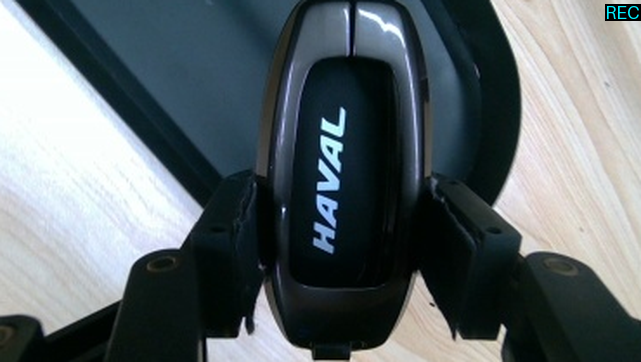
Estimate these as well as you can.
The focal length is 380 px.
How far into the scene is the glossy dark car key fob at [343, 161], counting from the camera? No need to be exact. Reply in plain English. Looking through the camera, the glossy dark car key fob at [343, 161] is about 0.08 meters away.
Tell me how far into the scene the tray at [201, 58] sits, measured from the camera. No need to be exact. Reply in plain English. The estimated depth of the tray at [201, 58] from the camera is 0.18 meters.
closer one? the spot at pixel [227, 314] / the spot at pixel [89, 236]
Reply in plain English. Comparing the spot at pixel [227, 314] and the spot at pixel [89, 236], the smaller distance from the camera belongs to the spot at pixel [227, 314].
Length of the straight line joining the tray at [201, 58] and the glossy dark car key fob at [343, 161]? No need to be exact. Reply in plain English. Taking depth into account, the tray at [201, 58] and the glossy dark car key fob at [343, 161] are 0.13 meters apart.
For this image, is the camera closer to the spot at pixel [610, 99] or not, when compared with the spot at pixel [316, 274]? no
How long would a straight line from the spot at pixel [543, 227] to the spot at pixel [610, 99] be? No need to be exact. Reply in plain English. Measured in 3D, the distance from the spot at pixel [543, 227] to the spot at pixel [610, 99] is 0.09 meters.
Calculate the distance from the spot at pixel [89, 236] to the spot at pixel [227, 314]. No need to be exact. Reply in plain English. The actual distance between the spot at pixel [89, 236] and the spot at pixel [227, 314] is close to 0.15 meters.
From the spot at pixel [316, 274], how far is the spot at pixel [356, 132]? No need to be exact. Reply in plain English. A string stretched from the spot at pixel [316, 274] to the spot at pixel [356, 132] would measure 0.03 meters.
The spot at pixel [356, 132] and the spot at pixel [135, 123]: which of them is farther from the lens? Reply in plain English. Of the spot at pixel [356, 132] and the spot at pixel [135, 123], the one farther from the camera is the spot at pixel [135, 123].
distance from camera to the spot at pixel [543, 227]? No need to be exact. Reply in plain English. The z-distance from the camera to the spot at pixel [543, 227] is 0.24 meters.
